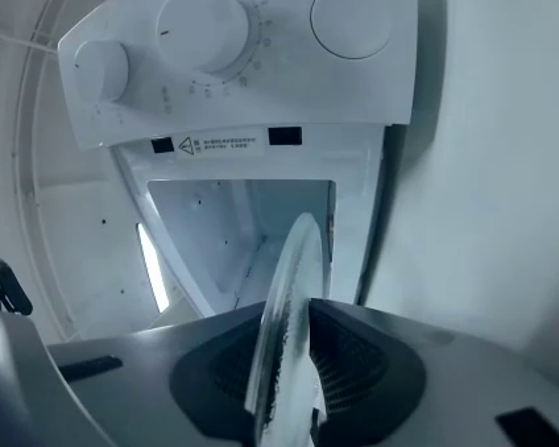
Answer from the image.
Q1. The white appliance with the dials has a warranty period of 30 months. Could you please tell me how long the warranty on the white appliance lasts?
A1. 30 months

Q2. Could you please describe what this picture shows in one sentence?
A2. A wide-angle, bluish view shows a white appliance with round dials and an open, empty compartment, with a pale, thin-edged object in front of it at the gripper.

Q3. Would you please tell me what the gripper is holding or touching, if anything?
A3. It appears to be holding a pale, thin, plate-like object seen edge-on.

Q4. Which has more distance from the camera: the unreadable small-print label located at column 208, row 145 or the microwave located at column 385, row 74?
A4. The unreadable small-print label

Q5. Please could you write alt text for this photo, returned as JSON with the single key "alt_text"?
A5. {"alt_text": "Gripper camera view of a pale, plate-like object in front of a white appliance with dials and an open compartment"}

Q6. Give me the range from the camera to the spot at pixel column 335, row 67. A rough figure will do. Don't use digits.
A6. Seven centimetres

